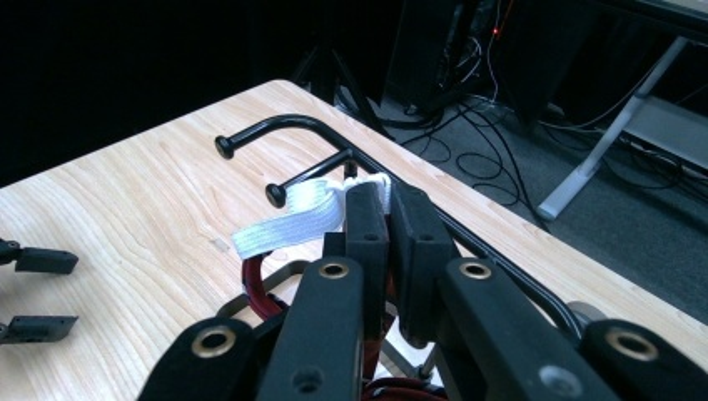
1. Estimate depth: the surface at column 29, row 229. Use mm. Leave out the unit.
367
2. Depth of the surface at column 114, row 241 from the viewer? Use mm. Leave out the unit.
366
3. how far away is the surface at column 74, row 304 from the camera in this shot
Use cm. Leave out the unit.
31.8
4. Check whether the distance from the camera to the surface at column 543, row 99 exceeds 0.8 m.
Yes.
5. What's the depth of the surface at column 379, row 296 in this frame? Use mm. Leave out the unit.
81
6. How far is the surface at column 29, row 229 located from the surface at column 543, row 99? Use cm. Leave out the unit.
152.0
